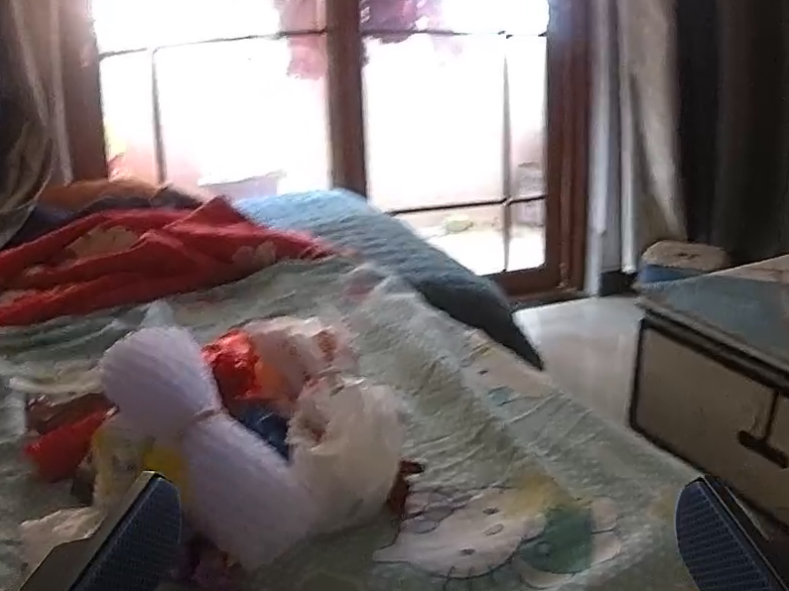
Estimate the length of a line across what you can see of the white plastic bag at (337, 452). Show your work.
Real span ≈ 5.4 cm
Endpoints: (291, 461), (403, 440)
Apparent span = √((403 − 291)² + (461 − 440)²) = 114 px
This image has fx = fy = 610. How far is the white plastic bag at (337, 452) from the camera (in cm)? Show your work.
Depth = focal length × real span / apparent span = 610 × 5.4 / 114 = 28.9 cm
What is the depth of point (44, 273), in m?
0.639
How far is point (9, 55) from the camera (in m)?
1.074
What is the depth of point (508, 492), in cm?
32.6
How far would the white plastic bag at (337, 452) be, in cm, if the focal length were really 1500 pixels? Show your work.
Depth = focal length × real span / apparent span = 1500 × 5.4 / 114 = 71.1 cm
